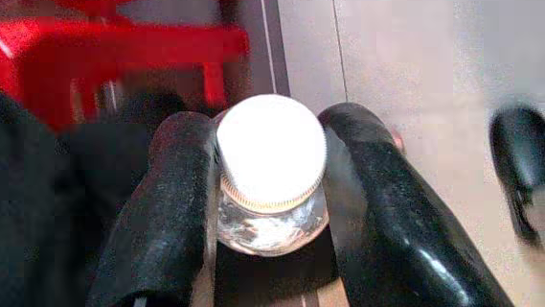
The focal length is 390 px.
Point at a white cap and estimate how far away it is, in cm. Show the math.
Position in the image: (271, 139)
Opposite edges: (267, 95), (278, 212)
Size in the image = sqrt((278 - 267)^2 + (212 - 95)^2) = 118 px
True size: about 2.8 cm
Depth = focal length * true size / size in the image = 390 * 2.8 / 118 = 9.3 cm
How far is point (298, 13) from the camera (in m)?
0.728
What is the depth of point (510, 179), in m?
0.560
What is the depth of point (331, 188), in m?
0.089
